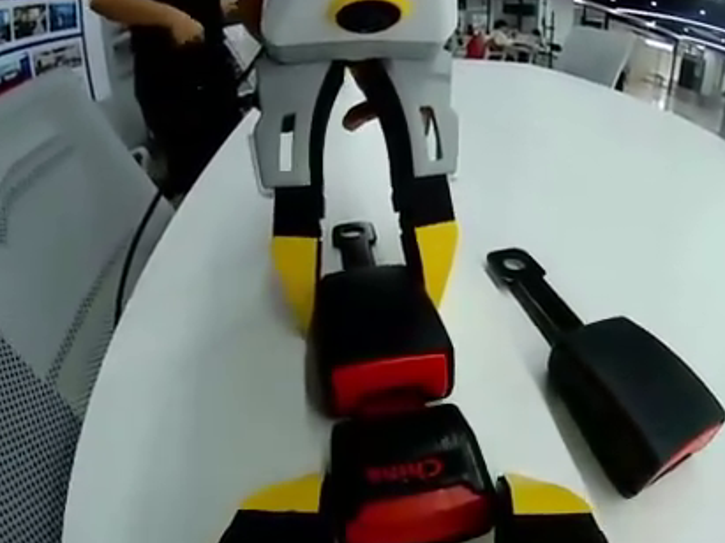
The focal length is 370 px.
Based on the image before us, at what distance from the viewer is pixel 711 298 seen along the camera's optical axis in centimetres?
17.0

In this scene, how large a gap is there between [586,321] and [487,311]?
5.5 centimetres

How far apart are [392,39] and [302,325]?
0.137m

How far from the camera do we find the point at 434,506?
0.288ft

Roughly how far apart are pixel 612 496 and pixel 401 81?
197 millimetres

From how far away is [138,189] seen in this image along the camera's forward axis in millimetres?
304

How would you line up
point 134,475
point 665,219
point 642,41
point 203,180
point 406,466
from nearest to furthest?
point 406,466, point 134,475, point 665,219, point 203,180, point 642,41

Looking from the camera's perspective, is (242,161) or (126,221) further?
(242,161)

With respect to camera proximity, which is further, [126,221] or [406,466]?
[126,221]

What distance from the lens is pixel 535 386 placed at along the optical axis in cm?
14.3

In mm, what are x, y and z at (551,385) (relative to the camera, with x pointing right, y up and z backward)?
(82, -48, -143)

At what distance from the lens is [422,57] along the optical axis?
0.490 ft

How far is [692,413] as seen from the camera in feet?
0.288

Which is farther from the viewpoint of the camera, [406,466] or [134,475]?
[134,475]

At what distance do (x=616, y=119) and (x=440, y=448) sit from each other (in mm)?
760

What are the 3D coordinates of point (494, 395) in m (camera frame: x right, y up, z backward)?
(0.055, -0.051, -0.143)

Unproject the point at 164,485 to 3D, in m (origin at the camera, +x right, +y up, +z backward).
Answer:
(-0.085, -0.085, -0.121)

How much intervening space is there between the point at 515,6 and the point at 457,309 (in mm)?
6527

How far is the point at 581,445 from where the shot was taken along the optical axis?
0.385 ft

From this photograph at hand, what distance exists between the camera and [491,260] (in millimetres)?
212

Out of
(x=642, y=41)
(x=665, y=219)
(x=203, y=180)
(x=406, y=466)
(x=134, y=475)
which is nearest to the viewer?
(x=406, y=466)

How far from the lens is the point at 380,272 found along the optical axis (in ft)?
0.579

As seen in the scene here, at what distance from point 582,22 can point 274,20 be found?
258.79 inches
